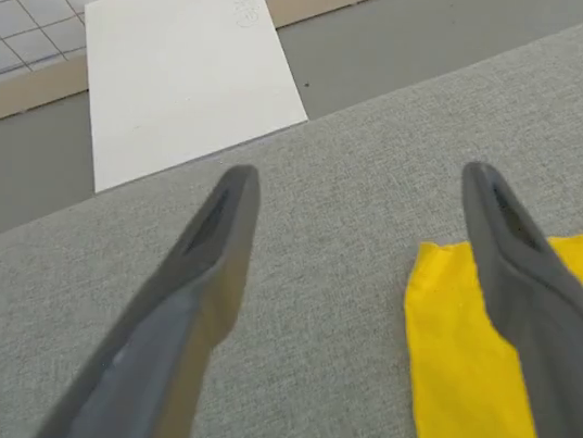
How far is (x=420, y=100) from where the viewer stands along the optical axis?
260mm

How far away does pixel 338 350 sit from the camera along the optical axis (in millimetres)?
203

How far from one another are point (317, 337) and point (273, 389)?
0.079 feet

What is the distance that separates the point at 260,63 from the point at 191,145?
0.390 ft

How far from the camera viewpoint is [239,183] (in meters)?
0.10

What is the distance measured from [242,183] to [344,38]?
72.8 centimetres

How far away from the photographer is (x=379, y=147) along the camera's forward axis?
246mm

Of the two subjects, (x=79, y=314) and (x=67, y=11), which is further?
(x=67, y=11)

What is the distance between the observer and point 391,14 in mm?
774

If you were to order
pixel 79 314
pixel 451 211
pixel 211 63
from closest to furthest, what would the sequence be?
pixel 451 211
pixel 79 314
pixel 211 63

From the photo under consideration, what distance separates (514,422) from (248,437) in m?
0.09

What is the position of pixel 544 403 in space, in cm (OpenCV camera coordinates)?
(3.4, 2.4, 7.1)

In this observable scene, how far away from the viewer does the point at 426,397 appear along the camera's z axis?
0.19 meters

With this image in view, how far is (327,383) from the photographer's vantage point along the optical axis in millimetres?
199

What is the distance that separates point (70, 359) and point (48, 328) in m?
0.02

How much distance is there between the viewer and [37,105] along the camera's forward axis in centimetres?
80.8

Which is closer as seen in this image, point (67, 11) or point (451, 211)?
point (451, 211)

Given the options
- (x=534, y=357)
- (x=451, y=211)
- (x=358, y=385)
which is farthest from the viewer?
(x=451, y=211)

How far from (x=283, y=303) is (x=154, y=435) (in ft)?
0.49

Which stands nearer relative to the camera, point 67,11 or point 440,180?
point 440,180

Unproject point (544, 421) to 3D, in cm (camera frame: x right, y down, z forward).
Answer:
(3.3, 2.7, 7.1)

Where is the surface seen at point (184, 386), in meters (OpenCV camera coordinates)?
(-0.014, 0.022, 0.077)

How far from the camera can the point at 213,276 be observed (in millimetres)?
86
